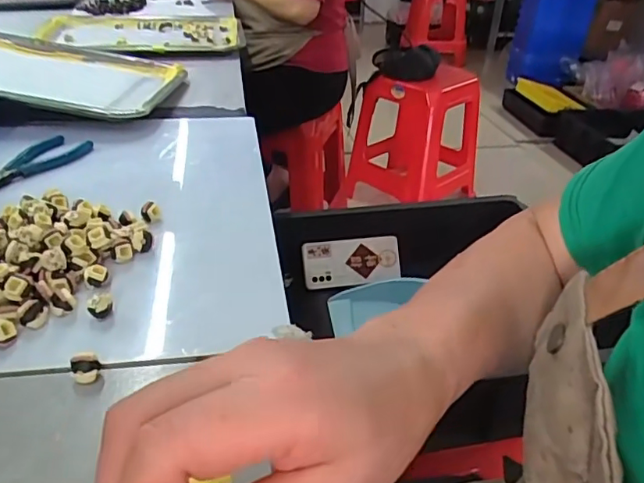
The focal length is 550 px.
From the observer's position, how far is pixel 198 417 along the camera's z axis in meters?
0.155

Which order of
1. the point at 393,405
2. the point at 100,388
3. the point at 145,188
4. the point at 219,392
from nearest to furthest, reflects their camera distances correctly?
the point at 219,392 → the point at 393,405 → the point at 100,388 → the point at 145,188

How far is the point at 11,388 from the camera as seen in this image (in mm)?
304

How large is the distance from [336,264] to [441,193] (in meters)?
1.101

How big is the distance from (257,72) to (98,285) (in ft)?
3.361

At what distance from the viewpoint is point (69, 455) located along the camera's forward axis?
0.269 m

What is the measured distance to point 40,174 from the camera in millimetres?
503

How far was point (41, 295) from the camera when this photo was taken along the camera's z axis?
1.154ft

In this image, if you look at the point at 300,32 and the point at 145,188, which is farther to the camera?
the point at 300,32

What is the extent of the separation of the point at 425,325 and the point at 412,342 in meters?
0.021

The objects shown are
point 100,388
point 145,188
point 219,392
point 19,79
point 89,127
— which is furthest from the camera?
point 19,79

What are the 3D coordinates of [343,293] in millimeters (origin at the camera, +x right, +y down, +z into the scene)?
(34, 81, 852)

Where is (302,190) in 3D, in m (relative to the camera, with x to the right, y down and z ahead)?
(-0.063, -0.167, 1.775)

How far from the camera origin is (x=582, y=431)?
7.97 inches

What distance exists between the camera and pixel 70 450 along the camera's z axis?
271 mm

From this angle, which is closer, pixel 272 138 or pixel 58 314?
pixel 58 314

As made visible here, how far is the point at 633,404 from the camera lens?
0.213 m

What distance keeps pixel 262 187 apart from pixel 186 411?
0.358 m

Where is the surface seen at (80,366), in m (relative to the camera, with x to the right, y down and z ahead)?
(-0.135, 0.070, 0.303)

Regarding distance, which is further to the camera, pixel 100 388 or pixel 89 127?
pixel 89 127

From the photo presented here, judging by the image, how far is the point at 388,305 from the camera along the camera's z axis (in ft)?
2.856

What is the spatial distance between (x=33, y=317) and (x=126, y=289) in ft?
0.201

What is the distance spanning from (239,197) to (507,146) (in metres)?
2.210
